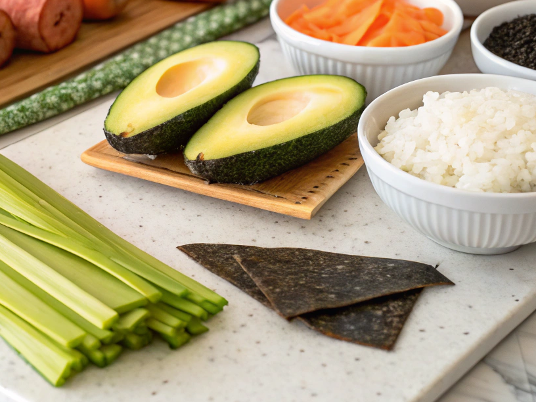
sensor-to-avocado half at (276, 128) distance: 66.2 cm
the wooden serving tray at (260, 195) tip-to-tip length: 14.8 cm
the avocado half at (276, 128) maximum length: 10.7 cm
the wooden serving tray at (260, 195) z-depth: 66.6 cm
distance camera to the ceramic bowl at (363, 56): 73.9 cm
